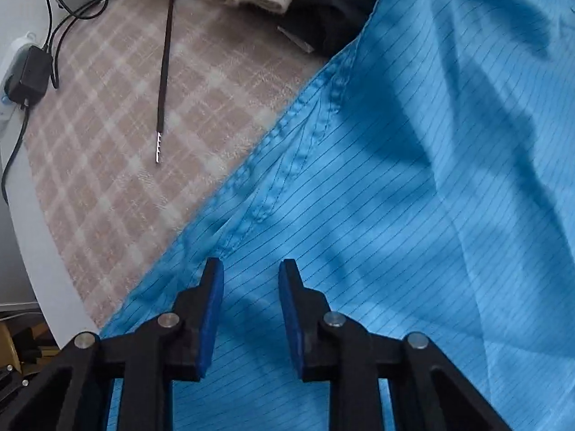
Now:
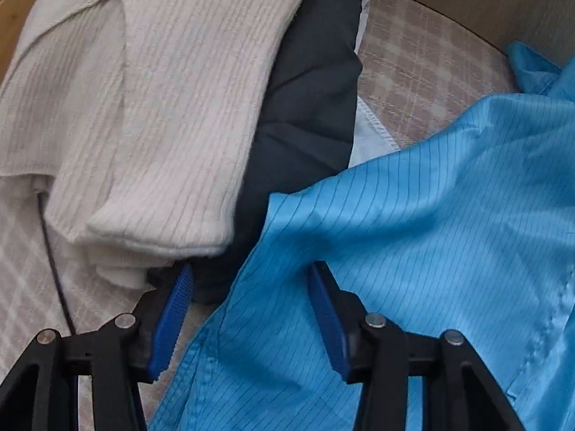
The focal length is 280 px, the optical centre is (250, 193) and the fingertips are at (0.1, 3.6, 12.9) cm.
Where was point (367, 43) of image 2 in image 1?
out of view
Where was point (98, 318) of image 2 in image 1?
[202, 76]
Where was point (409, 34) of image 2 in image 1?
out of view
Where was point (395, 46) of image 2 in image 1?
out of view
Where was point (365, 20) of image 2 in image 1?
out of view
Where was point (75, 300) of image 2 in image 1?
[179, 64]
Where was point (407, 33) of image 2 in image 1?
out of view
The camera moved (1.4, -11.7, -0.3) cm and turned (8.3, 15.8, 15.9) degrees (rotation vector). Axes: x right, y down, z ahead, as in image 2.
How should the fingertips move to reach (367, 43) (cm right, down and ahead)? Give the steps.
In image 1: out of view, so can't triangulate
Depth by eye ≈ 17.4 cm
Right of the camera ≈ 8.7 cm
Down from the camera ≈ -11.3 cm
From the fingertips = (right, down, depth) − fingertips = (8.7, -11.3, 17.4) − (0.1, 3.6, 12.9) = (8.6, -14.9, 4.5) cm
Is that point where the fingertips would close? no
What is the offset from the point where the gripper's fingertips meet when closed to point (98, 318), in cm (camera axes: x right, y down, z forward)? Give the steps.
In image 1: (202, 76)
Lens distortion: too large to triangulate
Depth by eye ≈ 15.4 cm
Right of the camera ≈ -10.2 cm
Down from the camera ≈ 8.4 cm
From the fingertips = (right, down, depth) − fingertips = (-10.2, 8.4, 15.4) − (0.1, 3.6, 12.9) = (-10.3, 4.8, 2.5) cm
Is that point where the fingertips would close? no
